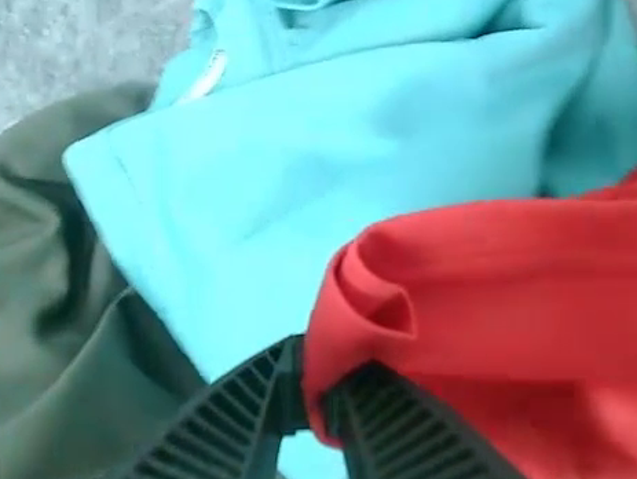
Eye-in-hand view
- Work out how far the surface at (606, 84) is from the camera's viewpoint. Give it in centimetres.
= 19.0
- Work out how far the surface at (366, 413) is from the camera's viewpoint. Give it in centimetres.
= 10.6
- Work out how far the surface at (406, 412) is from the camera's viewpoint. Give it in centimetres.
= 10.5
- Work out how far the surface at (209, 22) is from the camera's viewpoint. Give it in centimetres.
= 22.3
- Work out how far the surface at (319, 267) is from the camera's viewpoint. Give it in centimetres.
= 18.2
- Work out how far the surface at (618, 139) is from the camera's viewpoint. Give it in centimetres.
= 19.0
